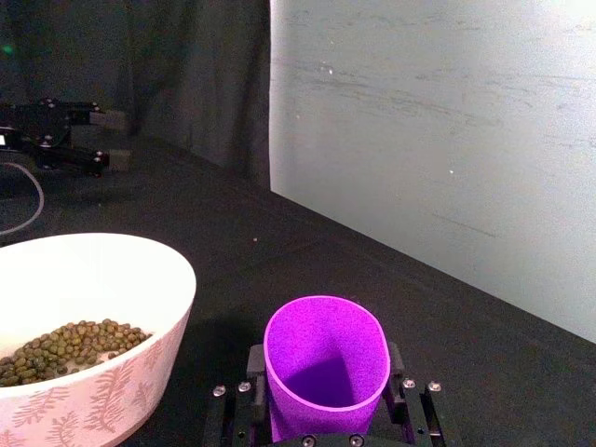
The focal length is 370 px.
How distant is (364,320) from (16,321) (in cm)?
21.7

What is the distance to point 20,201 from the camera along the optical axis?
475 mm

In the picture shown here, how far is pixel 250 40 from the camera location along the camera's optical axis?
840 mm

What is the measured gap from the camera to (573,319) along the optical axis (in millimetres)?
598

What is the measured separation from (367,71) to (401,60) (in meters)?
0.08

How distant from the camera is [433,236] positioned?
73.8 cm

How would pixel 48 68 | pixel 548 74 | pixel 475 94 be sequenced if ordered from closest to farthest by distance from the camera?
1. pixel 548 74
2. pixel 475 94
3. pixel 48 68

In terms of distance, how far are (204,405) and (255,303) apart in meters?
0.11

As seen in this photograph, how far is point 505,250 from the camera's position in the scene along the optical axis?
0.65 m

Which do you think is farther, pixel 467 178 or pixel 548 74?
pixel 467 178

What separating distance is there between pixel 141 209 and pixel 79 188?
0.13 meters

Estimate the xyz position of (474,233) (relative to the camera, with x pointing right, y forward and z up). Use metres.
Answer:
(0.329, 0.678, -0.017)

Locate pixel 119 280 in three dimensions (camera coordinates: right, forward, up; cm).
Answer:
(-12.4, 25.5, -4.0)

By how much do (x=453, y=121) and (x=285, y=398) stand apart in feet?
2.12

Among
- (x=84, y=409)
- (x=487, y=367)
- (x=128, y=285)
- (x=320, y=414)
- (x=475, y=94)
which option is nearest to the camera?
(x=320, y=414)

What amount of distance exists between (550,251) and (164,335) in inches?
25.17

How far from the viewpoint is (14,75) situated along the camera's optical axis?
68.7 centimetres

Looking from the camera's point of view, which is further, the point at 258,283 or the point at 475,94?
the point at 475,94

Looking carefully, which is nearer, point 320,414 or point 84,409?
point 320,414

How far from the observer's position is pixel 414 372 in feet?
0.95

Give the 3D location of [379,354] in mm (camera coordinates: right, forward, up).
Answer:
(34, 150, -54)

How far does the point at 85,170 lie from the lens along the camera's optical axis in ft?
1.11

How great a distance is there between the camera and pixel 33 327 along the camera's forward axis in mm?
235
